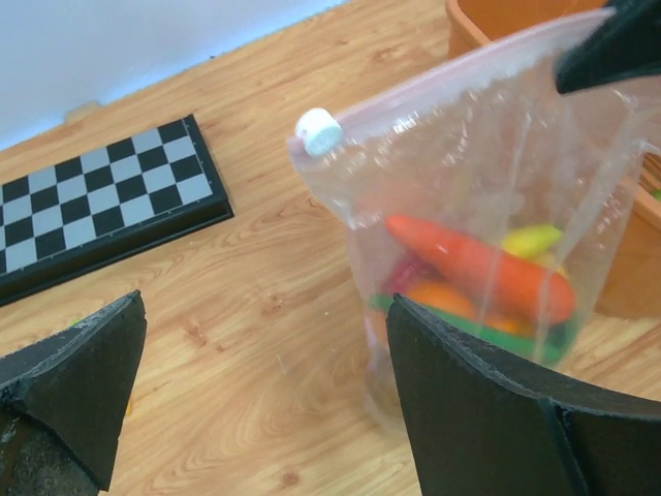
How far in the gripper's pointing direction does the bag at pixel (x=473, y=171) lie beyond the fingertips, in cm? Counting only the direction the gripper points, the bag at pixel (x=473, y=171) is ahead of the jaw tips by 8.0 cm.
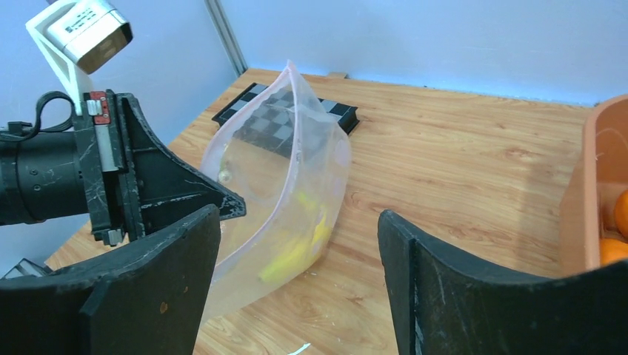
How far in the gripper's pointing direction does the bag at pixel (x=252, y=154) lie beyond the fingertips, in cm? Counting only the direction the gripper points, the bag at pixel (x=252, y=154) is ahead of the jaw tips by 10.3 cm.
